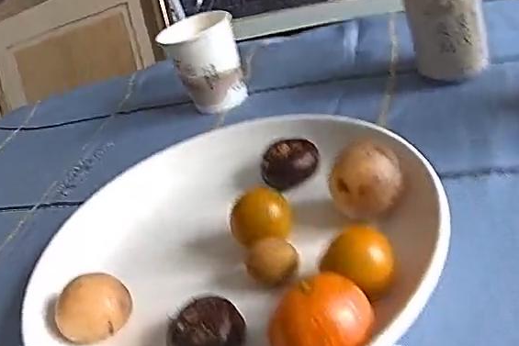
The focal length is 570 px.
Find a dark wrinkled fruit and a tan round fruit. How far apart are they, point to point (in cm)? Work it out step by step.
Dark wrinkled fruit: pixel (207, 330), depth ~ 27.6 cm
Tan round fruit: pixel (94, 309), depth ~ 31.6 cm
Gap across the image ~ 6.5 cm
Depth gap = 31.6 - 27.6 = 4.0 cm
Straight-line distance = sqrt(gap across the image**2 + depth gap**2) = sqrt(6.5**2 + 4.0**2) = 7.6 cm
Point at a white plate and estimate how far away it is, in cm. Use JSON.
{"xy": [138, 229], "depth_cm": 40.3}
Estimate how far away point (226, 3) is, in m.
1.389
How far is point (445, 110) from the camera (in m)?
0.408
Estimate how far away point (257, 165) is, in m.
0.412
